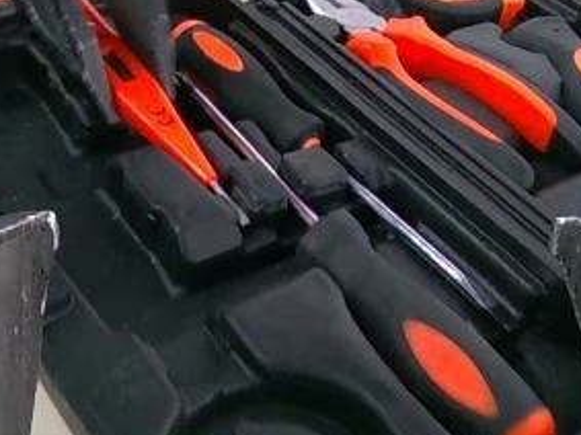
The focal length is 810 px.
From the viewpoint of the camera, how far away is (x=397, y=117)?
0.287 meters

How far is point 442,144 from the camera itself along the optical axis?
0.912 feet

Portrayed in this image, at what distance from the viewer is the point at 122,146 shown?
28.4 centimetres

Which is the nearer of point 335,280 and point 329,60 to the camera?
point 335,280

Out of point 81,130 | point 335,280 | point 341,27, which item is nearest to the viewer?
point 335,280

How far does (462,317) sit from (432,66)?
0.126 metres

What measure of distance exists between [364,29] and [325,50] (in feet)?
0.117

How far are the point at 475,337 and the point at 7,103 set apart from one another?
18.5 centimetres

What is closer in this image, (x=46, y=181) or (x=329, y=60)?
(x=46, y=181)

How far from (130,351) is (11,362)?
4.91 inches

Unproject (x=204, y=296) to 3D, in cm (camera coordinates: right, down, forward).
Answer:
(-2.5, 2.3, 23.8)

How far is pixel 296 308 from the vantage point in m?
0.220

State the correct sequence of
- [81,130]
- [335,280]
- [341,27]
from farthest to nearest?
1. [341,27]
2. [81,130]
3. [335,280]

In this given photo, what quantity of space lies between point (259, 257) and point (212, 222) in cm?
1.9

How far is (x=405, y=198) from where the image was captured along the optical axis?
27.0 centimetres

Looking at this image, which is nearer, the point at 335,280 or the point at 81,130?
the point at 335,280

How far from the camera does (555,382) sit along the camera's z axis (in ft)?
0.732

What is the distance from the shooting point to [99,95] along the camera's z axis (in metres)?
0.276

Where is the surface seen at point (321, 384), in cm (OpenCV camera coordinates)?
(0.8, 4.2, 20.5)

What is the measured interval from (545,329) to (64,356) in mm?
135

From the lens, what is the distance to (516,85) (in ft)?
1.021

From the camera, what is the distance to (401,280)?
0.232 m

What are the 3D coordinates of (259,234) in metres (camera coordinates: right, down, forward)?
(-0.009, 0.005, 0.252)
